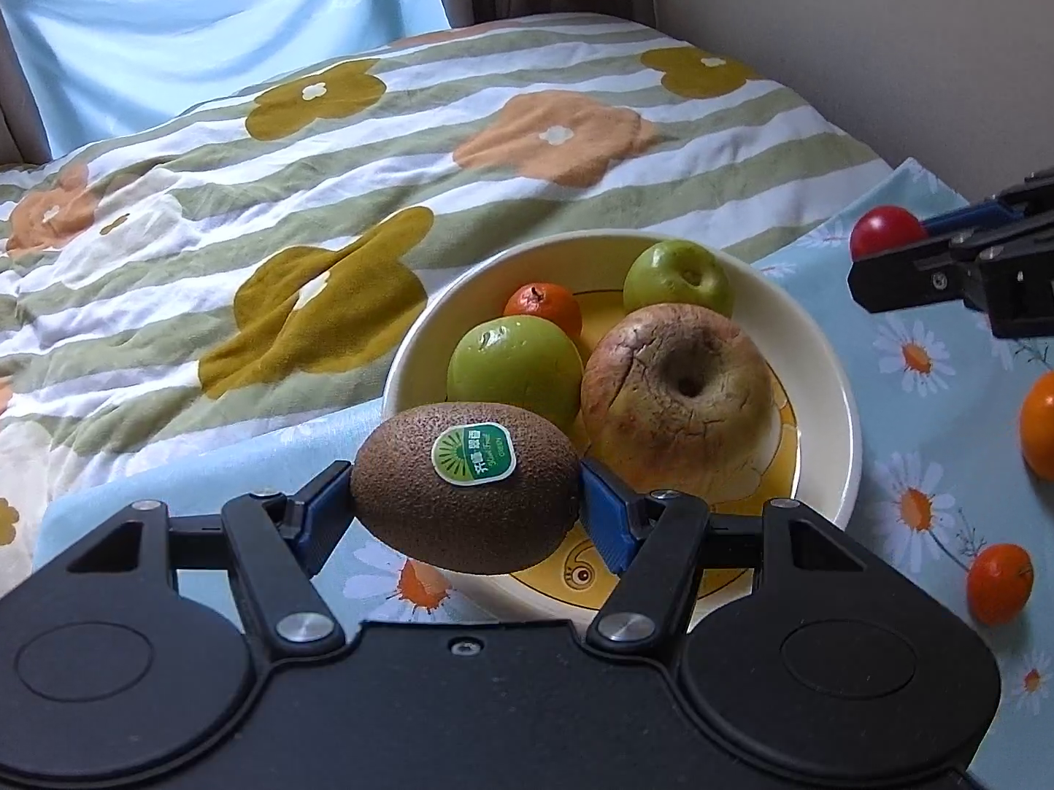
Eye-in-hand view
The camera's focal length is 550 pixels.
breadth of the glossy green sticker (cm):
2.0
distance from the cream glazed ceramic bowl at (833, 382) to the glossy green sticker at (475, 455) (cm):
16.9
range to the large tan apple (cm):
16.9
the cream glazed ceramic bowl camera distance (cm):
19.5
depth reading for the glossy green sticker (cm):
12.7
